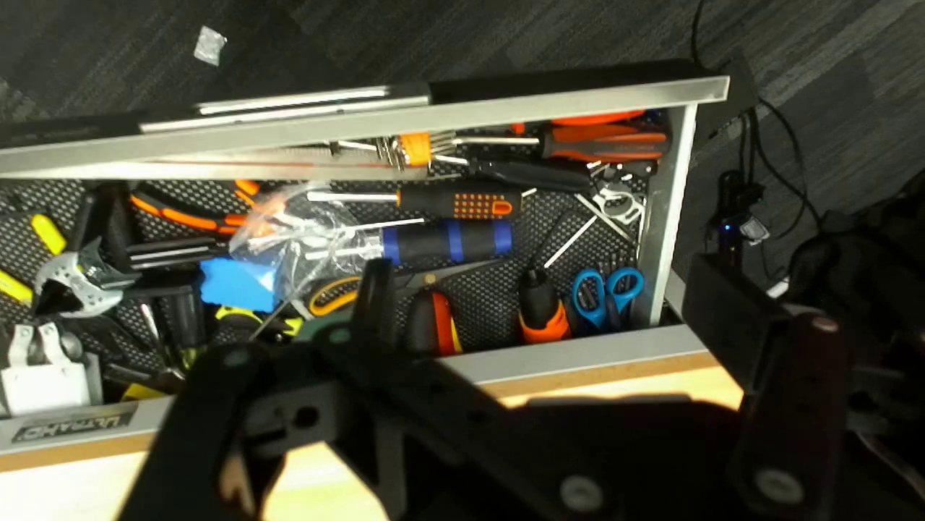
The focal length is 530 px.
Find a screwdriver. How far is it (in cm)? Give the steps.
Location: (470, 200)
Edge pixels: (308, 200), (520, 200)
Size in pixels = 520 - 308 = 212 px
Physical size: about 16.8 cm
Distance from the camera = focal length * physical size / size in pixels = 530 * 16.8 / 212 = 42.0 cm
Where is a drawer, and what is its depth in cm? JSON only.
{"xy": [82, 147], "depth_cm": 31.8}
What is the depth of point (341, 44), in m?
1.07
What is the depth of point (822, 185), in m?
1.40
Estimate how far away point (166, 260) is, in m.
0.41
